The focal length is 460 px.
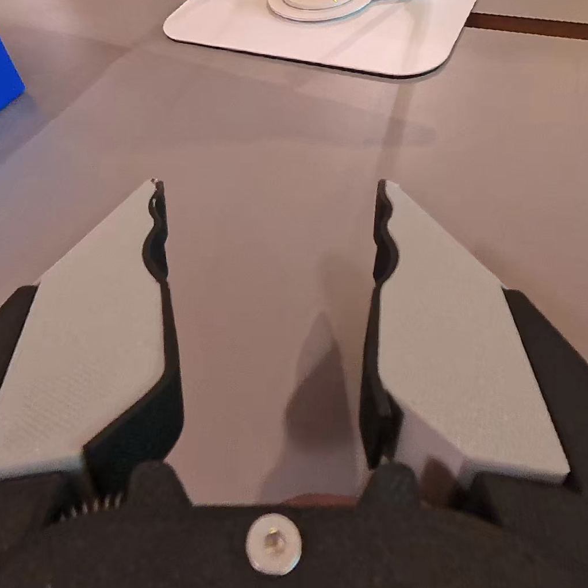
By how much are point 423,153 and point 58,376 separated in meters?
0.222

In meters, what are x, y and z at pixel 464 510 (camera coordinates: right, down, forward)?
(0.023, 0.029, 0.071)

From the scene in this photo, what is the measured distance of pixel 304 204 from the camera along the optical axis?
0.236 m

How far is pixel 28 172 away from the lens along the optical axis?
0.893 feet

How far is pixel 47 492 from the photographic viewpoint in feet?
0.200

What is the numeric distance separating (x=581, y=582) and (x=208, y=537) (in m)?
0.041

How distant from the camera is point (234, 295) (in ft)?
0.700

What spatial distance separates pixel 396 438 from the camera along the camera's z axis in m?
0.075

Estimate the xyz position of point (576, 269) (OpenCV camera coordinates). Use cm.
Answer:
(11.9, -1.3, 20.3)

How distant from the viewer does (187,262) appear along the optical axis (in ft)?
0.740

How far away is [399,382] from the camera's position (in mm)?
76

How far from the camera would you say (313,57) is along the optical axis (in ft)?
0.975

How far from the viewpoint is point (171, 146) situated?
27.1cm

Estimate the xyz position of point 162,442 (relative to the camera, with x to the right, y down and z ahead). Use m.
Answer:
(-0.021, 0.023, 0.077)

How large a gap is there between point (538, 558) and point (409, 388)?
26 millimetres

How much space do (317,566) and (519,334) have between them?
0.174 ft
